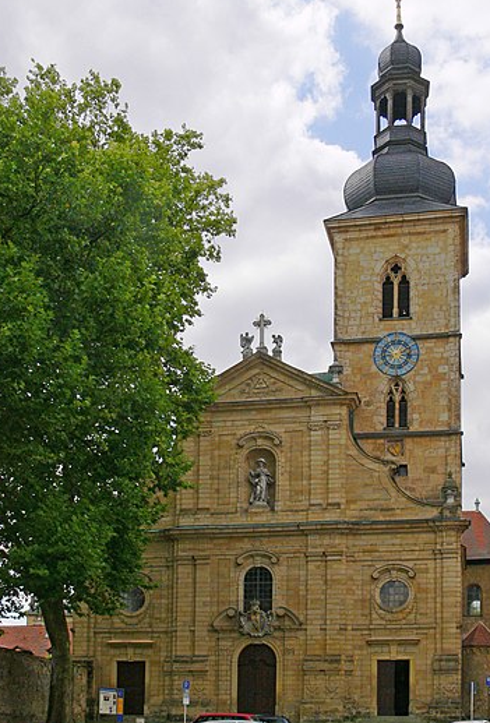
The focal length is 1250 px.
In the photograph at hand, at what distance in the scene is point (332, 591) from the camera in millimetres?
53039

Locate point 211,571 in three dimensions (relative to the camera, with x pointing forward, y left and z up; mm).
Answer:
(55089, 1473, -9242)

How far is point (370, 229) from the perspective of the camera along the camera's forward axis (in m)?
61.0

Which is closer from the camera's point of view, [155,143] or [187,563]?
[155,143]

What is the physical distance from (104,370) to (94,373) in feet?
1.17

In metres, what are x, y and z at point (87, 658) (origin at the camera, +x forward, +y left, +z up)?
(55.62, 7.00, -13.17)

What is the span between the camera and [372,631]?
5276 cm

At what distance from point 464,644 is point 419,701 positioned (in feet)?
22.7

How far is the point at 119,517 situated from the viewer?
32585 millimetres

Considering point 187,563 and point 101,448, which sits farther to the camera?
point 187,563

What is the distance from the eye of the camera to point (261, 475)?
182 ft

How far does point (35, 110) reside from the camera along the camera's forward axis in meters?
31.7

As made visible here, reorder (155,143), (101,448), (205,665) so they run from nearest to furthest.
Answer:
(101,448), (155,143), (205,665)

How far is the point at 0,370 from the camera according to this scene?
2841 centimetres

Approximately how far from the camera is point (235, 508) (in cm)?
5564

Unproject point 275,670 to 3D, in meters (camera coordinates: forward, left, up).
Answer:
(53.34, -1.31, -13.17)

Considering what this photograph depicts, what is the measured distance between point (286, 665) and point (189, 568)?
239 inches

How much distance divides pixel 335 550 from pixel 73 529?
25234 mm

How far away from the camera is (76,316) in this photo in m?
30.9

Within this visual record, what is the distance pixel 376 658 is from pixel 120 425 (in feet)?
81.6

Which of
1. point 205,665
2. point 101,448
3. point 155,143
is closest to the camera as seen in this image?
point 101,448

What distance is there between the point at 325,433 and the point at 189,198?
707 inches

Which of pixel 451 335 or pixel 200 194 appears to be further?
pixel 451 335
